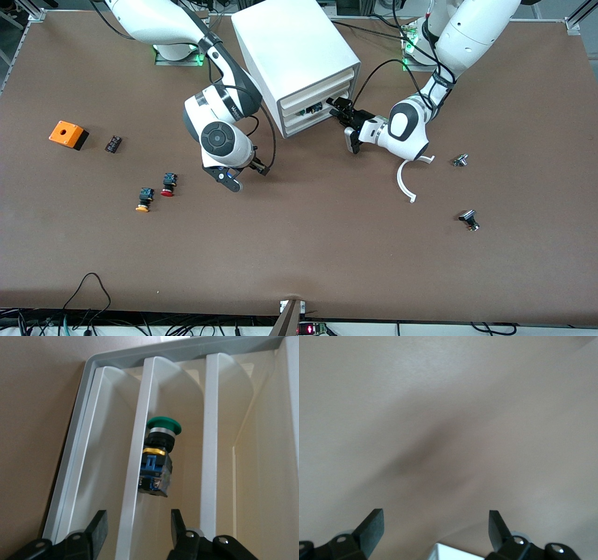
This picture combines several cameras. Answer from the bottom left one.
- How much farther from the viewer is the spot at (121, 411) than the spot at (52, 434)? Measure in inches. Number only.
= 2.9
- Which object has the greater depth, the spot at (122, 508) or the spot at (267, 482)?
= spot at (267, 482)
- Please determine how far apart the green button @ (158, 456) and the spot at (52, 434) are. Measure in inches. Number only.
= 4.3
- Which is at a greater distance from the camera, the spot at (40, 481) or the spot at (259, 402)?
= spot at (259, 402)
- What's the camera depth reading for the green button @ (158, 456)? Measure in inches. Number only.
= 6.8
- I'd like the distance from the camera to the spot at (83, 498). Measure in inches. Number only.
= 7.6
